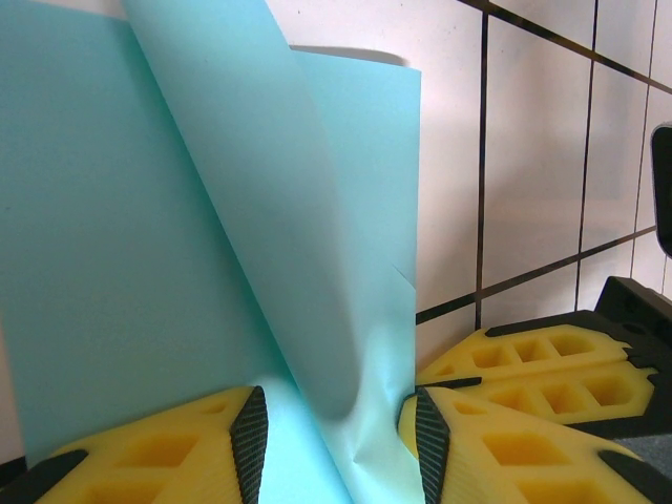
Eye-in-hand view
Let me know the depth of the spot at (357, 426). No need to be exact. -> 0.11 m
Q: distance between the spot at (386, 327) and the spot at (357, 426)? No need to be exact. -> 0.03 m
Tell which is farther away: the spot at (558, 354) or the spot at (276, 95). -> The spot at (558, 354)
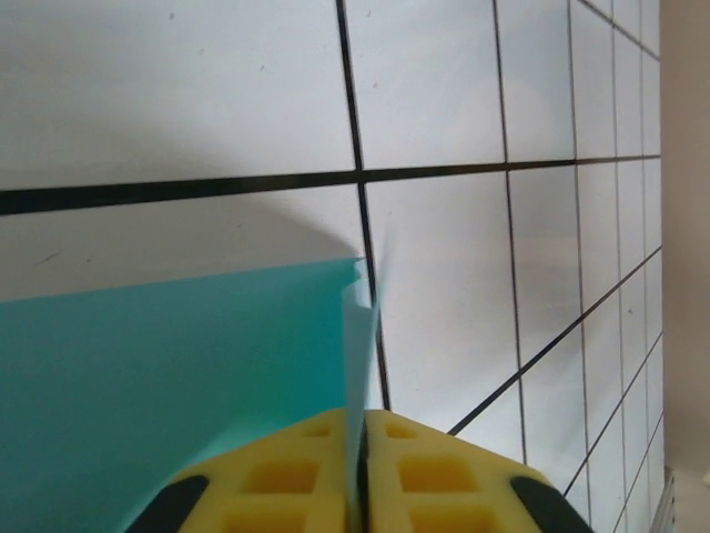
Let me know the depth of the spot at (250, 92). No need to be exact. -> 0.10 m
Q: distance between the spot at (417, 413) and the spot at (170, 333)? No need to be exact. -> 0.10 m
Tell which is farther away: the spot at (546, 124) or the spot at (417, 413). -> The spot at (546, 124)
